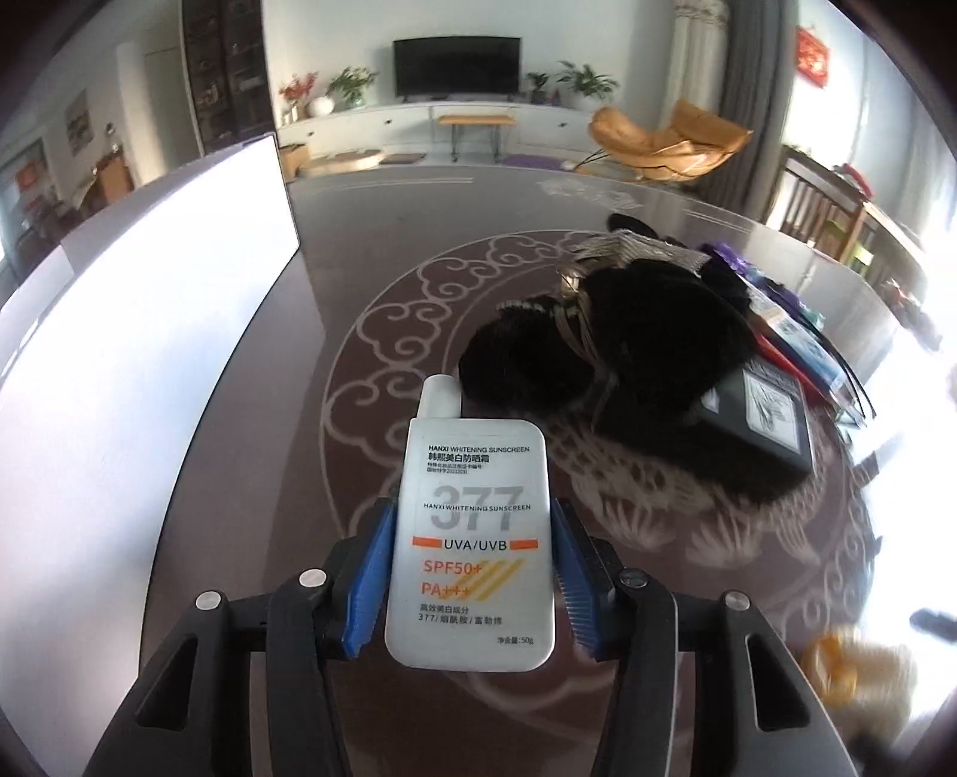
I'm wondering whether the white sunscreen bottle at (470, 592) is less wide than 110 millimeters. yep
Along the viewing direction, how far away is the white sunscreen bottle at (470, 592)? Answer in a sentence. The camera is separated from the white sunscreen bottle at (470, 592) by 9.5 centimeters.
